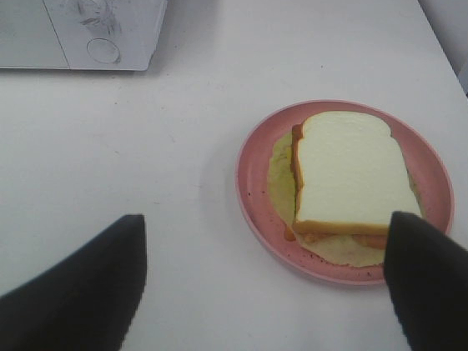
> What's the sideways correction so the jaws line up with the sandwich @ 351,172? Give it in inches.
right 3.2
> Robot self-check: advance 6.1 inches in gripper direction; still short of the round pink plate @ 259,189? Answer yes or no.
yes
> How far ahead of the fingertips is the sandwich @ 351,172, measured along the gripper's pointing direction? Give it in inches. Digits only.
9.4
